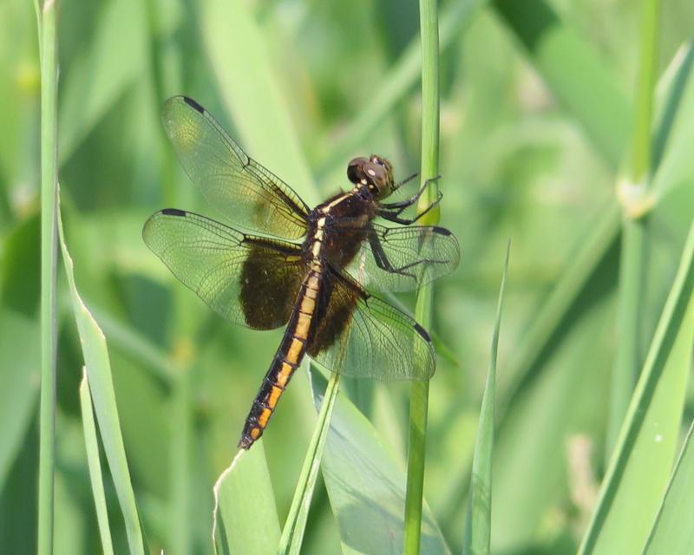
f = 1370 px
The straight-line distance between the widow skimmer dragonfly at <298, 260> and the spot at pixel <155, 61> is 4.8 cm.
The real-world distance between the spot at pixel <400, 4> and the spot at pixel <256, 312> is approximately 7.7 cm.
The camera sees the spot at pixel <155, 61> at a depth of 21.5 cm.
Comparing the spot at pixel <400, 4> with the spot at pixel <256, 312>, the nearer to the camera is the spot at pixel <256, 312>.
